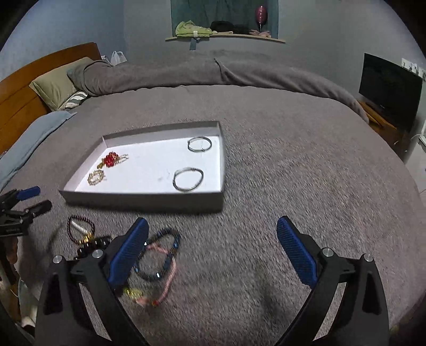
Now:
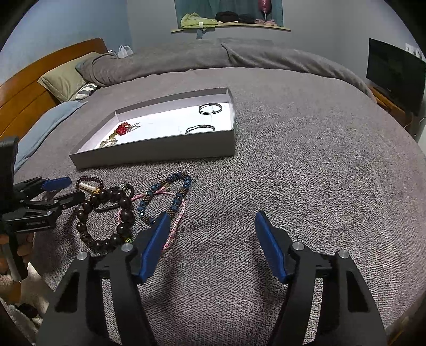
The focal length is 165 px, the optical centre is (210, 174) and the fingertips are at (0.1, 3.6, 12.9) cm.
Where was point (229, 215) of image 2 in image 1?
[216, 276]
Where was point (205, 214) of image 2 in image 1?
[194, 274]
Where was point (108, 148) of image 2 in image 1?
[97, 195]
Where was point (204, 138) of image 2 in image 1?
[192, 198]
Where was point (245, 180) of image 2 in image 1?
[232, 243]
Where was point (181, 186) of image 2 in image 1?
[171, 243]
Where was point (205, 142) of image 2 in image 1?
[193, 199]
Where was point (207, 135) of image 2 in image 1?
[196, 196]
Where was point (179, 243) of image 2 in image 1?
[172, 296]
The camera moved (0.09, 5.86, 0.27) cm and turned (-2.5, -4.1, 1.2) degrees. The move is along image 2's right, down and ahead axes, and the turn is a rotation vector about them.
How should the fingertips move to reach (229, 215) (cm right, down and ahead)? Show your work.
Same point in image 1: (216, 276)
Lens distortion: too large to triangulate
Depth ≈ 14.5 cm
Right of the camera = (x - centre x) · depth / focal length = (229 - 210) · 14.5 / 165 = 1.7 cm
Down from the camera = (y - centre y) · depth / focal length = (215 - 174) · 14.5 / 165 = 3.6 cm
From the fingertips = (right, down, depth) - fingertips = (1.7, 3.6, 14.5) - (0.1, 3.6, 12.9) = (1.6, 0.0, 1.6) cm
Between the fingers? no
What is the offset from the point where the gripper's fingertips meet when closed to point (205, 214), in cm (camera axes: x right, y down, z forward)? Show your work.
Same point in image 1: (194, 274)
Lens distortion: too large to triangulate
Depth ≈ 14.8 cm
Right of the camera = (x - centre x) · depth / focal length = (205 - 210) · 14.8 / 165 = -0.4 cm
Down from the camera = (y - centre y) · depth / focal length = (214 - 174) · 14.8 / 165 = 3.6 cm
From the fingertips = (right, down, depth) - fingertips = (-0.4, 3.6, 14.8) - (0.1, 3.6, 12.9) = (-0.5, 0.0, 1.9) cm
Between the fingers? no
